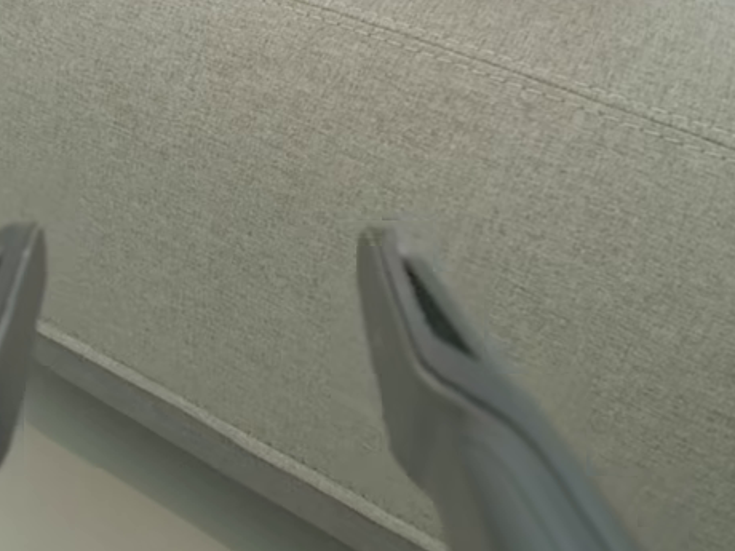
What is the true 3D distance from the surface at (288,428) to the surface at (290,51)? Give it in centimetres.
Measured in 3D, the distance from the surface at (288,428) to the surface at (290,51) is 17.0 centimeters.
Does the surface at (155,484) appear deeper in the image than the surface at (599,269)? Yes or no?
yes
Tell me the distance from the viewpoint to the surface at (288,428). Give it in centimetres.
In camera coordinates, the surface at (288,428) has a depth of 36.5 centimeters.
From the camera's point of view, which is nearer: the surface at (681,80) or the surface at (39,157)?
From the camera's viewpoint, the closer of the surface at (681,80) and the surface at (39,157) is the surface at (681,80).
Tell me the distance from the viewpoint to the surface at (532,202). Give it in centimetres.
From where the picture was taken, the surface at (532,202) is about 28.5 centimeters away.
Along the viewing direction, how far away is the surface at (290,51)? Give it in centimetres.
The surface at (290,51) appears at a camera distance of 29.5 centimeters.
What's the as-the-crow-flies distance from the surface at (532,202) to the surface at (599,269)? Give it in centimetres.
The direct distance between the surface at (532,202) and the surface at (599,269) works out to 3.0 centimeters.
